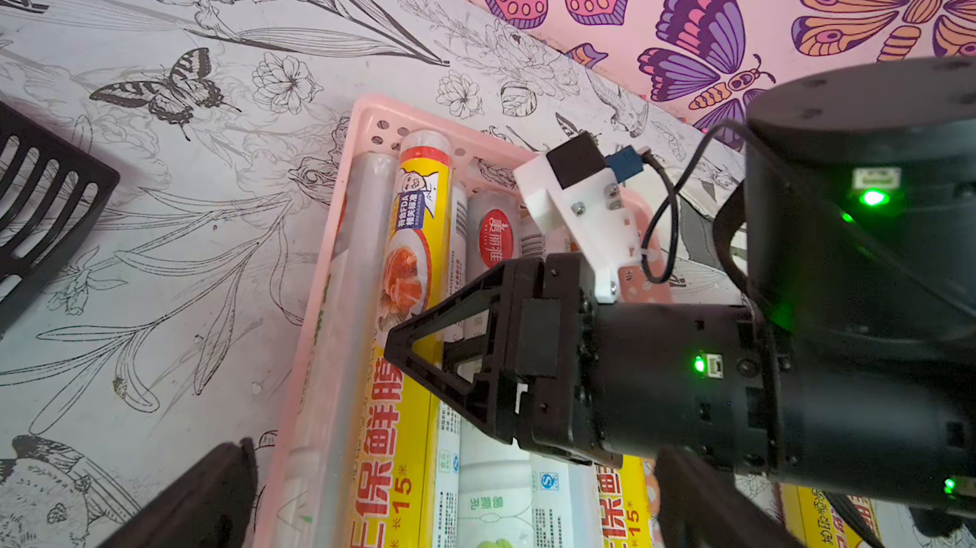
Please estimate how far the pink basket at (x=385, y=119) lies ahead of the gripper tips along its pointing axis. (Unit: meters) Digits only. 0.231
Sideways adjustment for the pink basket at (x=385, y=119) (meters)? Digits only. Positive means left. 0.049
